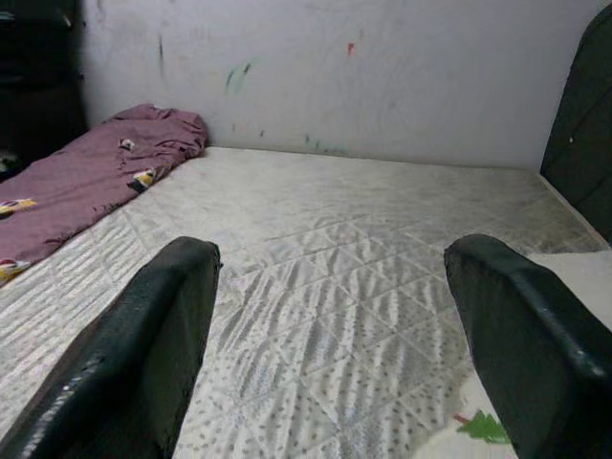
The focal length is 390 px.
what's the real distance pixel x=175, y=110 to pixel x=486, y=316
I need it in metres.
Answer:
1.594
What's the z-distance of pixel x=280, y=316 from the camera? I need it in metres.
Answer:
0.689
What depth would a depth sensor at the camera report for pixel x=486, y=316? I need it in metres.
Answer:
0.084
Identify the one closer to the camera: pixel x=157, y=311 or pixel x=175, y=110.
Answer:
pixel x=157, y=311
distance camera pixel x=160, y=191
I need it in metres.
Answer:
1.150
